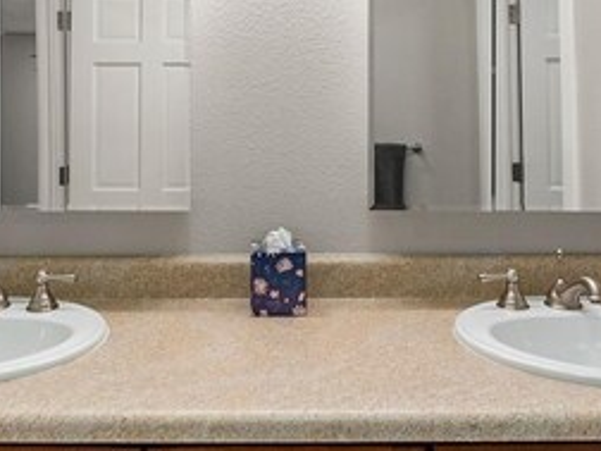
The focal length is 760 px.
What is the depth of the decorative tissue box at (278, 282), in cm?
149.1
